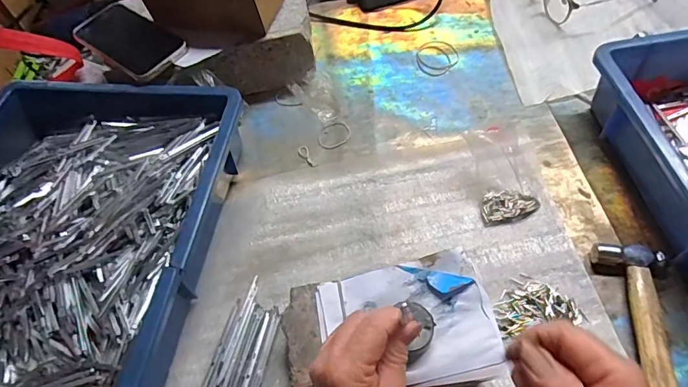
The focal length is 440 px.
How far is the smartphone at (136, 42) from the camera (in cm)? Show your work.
Edges: (90, 16), (174, 67)
True size across the view ≈ 11.6 cm
Apparent size = √((174 - 90)² + (67 - 16)²) = 98 px
Depth = focal length × true size / apparent size = 440 × 11.6 / 98 = 52.1 cm
